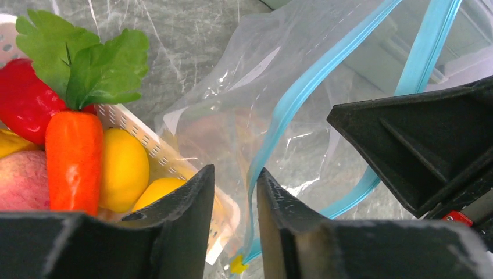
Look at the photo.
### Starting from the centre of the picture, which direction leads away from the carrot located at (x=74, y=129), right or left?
right

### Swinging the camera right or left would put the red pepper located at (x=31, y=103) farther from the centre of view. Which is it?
right

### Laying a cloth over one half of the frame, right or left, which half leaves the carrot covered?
left

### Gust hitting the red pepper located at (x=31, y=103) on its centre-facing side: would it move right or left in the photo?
left

